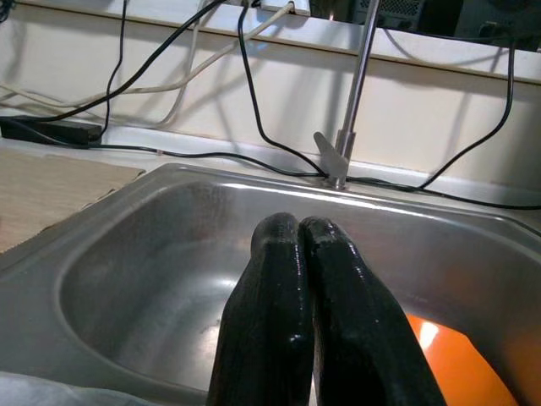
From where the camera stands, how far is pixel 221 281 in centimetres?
52.1

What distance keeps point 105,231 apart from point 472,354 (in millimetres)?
463

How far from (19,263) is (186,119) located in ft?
1.346

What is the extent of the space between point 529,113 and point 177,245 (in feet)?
1.971

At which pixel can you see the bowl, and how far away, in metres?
(460, 372), 0.412 metres

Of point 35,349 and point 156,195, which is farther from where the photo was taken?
point 156,195

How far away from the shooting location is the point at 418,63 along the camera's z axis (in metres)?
0.515

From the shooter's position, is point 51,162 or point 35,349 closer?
point 35,349

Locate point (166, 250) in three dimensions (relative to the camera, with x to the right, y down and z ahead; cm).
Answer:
(-14.0, 7.3, 45.3)

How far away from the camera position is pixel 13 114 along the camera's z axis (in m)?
0.593

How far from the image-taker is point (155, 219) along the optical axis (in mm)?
414

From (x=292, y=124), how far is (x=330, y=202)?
165 mm

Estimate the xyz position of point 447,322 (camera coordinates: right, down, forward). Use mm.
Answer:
(258, 184, 483)

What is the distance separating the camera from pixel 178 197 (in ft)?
1.489

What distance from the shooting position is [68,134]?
1.791ft

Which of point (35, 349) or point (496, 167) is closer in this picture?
point (35, 349)

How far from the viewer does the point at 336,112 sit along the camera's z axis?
22.58 inches

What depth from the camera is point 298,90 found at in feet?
1.856
